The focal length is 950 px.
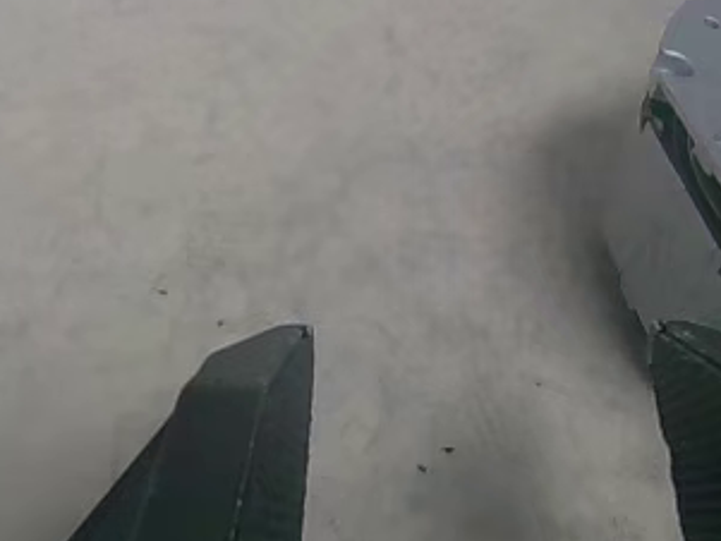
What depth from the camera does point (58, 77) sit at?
0.577ft

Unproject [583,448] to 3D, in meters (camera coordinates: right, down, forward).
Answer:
(0.031, 0.025, 0.129)

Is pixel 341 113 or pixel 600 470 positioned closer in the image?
pixel 600 470

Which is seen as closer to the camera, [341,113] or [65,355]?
[65,355]

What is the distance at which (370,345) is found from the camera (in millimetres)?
138

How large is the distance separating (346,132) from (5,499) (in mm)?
86

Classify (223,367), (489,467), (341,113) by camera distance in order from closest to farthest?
(223,367) → (489,467) → (341,113)

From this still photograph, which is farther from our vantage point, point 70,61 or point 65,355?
point 70,61

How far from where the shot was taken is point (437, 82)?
0.185m

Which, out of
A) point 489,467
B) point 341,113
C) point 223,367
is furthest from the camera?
point 341,113

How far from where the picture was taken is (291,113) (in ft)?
0.571

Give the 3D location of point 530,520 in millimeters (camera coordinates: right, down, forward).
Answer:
(22, 32, 121)

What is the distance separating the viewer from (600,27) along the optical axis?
203 mm

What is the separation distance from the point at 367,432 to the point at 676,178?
0.054 m

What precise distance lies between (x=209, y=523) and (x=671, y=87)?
0.310 ft

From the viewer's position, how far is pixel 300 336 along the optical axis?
0.107 m

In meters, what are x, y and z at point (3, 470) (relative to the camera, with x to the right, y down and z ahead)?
(-0.046, 0.026, 0.121)

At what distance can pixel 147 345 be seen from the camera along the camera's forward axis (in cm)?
13.6

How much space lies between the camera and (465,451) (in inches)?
5.01

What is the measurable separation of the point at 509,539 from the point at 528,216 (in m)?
0.061

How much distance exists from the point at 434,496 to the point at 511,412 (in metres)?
0.018

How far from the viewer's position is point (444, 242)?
6.07 inches

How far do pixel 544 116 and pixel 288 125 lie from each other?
1.94 inches
